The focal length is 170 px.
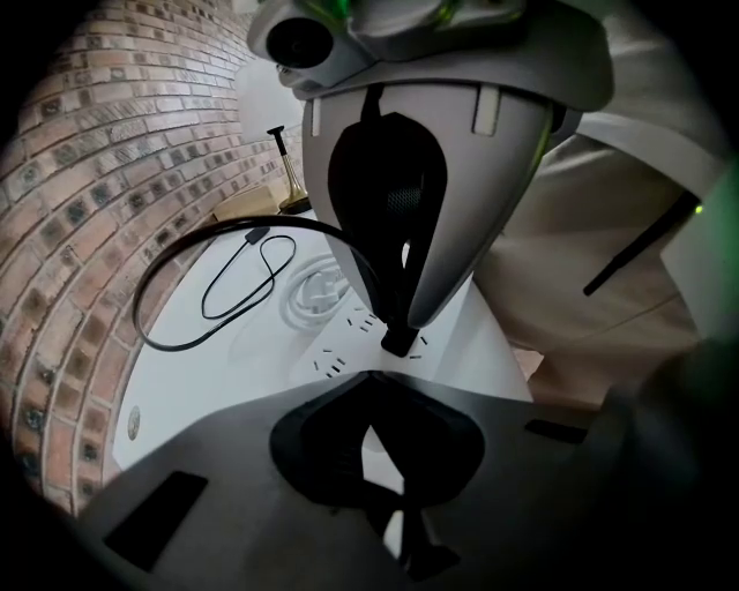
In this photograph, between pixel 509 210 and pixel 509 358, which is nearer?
pixel 509 210

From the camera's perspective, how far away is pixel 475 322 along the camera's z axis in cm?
14.7

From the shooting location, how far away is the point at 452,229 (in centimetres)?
6.3

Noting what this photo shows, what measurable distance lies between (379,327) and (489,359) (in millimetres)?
96

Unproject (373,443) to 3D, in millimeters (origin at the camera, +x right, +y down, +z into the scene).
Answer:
(2, 106, 96)

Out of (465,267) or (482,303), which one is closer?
(465,267)

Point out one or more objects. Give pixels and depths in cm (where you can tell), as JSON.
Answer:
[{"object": "brick wall", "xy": [69, 208]}, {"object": "coiled white cord", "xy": [305, 296]}, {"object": "white power strip", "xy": [333, 357], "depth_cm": 12.3}]

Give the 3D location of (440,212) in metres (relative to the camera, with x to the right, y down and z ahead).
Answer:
(0.027, -0.030, 0.062)

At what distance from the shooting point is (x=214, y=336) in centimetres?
18.3

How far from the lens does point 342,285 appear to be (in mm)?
165

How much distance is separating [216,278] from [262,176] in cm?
77.8

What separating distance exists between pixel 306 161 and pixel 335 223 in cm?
4.2

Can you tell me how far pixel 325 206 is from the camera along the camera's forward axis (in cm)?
9.4

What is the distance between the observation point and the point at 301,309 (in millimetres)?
153

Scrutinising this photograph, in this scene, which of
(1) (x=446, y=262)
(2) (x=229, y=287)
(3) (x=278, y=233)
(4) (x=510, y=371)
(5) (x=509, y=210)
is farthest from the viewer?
(3) (x=278, y=233)

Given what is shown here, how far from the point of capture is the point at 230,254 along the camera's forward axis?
1.091 feet

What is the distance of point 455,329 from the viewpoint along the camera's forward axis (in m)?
0.146

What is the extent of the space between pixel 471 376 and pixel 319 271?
160 millimetres
